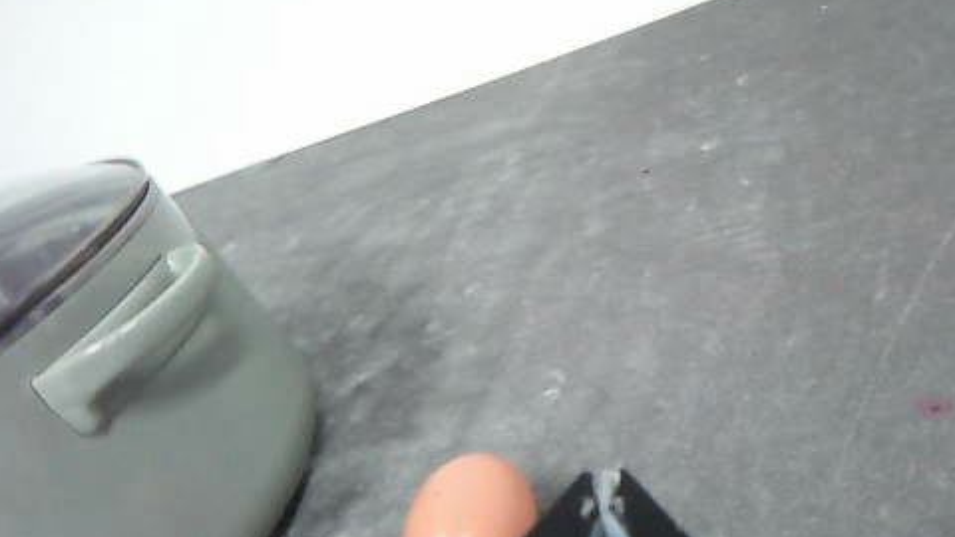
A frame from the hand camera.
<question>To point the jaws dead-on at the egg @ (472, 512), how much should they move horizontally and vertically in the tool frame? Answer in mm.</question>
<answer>left: 42 millimetres / down: 88 millimetres</answer>
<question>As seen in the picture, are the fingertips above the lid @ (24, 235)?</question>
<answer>no</answer>
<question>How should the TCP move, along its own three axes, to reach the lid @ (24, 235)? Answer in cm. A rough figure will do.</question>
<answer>left: 27 centimetres / down: 4 centimetres / forward: 30 centimetres</answer>
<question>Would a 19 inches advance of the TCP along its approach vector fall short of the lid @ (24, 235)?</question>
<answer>no</answer>
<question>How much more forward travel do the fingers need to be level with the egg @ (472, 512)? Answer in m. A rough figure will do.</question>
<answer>0.13 metres</answer>
